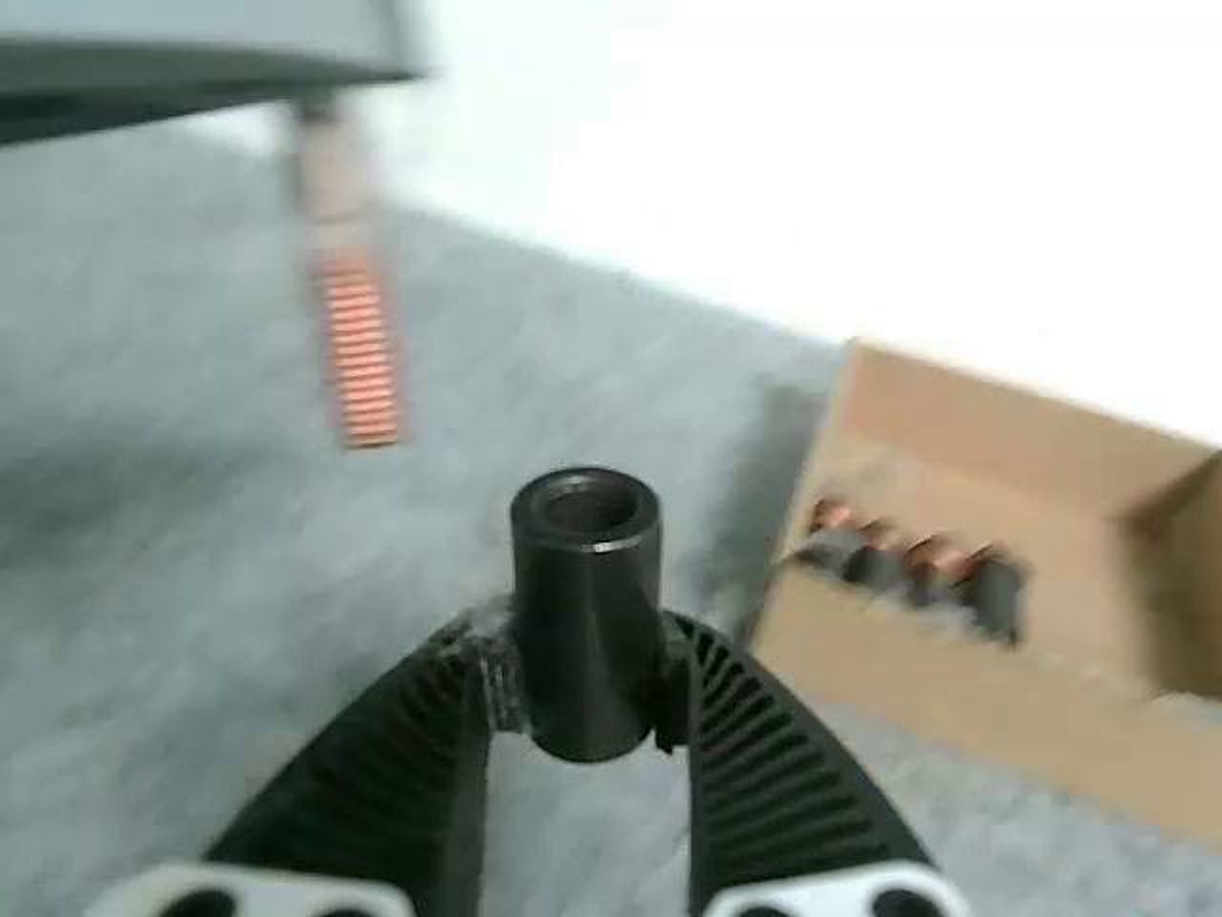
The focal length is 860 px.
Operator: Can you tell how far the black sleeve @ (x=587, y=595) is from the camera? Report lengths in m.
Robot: 0.104
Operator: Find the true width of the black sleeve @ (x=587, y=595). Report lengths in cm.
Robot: 2.0
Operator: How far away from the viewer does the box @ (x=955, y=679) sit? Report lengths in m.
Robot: 0.235
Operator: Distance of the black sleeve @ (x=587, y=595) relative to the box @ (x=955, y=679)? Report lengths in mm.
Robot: 167
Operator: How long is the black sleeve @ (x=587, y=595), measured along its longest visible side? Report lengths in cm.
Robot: 4.0
